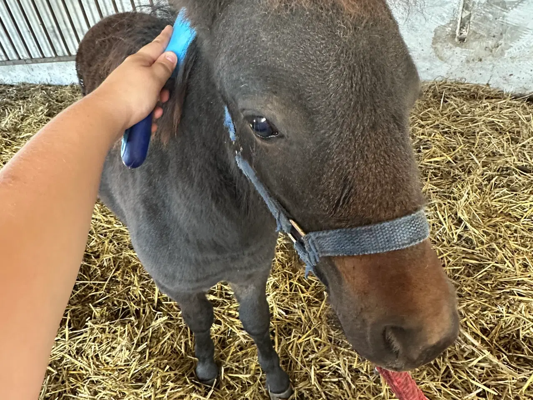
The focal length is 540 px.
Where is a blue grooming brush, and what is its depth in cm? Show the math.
Location: (145, 127)
Edge pixels: (127, 166), (184, 8)
Size in the image = √((184 − 127)² + (166 − 8)²) = 168 px
Physical size ≈ 20.0 cm
Depth = focal length × physical size / size in the image = 540 × 20.0 / 168 = 64.3 cm
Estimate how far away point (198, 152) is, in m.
0.727
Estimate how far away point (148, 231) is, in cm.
81.6
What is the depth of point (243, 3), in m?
0.562
